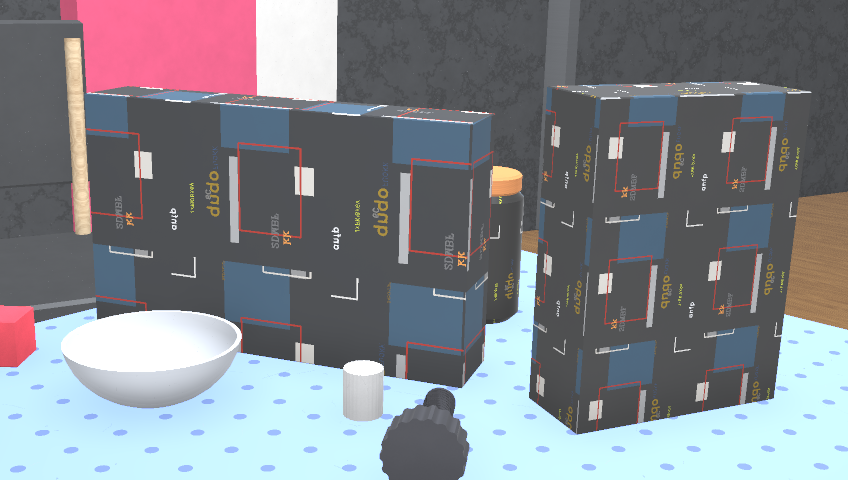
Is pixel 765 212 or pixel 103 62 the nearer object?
pixel 765 212

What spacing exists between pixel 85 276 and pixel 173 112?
102.1 cm

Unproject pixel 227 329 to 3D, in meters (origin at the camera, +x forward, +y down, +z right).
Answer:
(0.723, 0.062, -0.137)

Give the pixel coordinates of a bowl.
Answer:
(151, 351)

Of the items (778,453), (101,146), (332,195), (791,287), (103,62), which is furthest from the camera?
(791,287)

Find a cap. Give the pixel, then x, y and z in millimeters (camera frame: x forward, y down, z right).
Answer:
(363, 390), at (660, 96, -38)

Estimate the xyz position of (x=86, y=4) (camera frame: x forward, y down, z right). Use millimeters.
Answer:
(2305, -523, -749)

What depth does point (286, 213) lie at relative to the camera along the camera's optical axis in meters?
0.734

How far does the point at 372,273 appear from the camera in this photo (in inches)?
28.48

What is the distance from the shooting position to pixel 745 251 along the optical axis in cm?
67.5

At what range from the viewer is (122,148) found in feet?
2.514

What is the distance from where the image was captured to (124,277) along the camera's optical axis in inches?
31.23

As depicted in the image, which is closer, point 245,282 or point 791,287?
point 245,282

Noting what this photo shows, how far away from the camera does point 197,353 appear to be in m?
0.733

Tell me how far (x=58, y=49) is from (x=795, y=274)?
252.2 centimetres

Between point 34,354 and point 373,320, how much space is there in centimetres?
25.3

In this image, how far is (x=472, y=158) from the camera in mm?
682

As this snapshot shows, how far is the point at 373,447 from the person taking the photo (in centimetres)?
63.1

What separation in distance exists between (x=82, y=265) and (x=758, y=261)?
4.347 feet
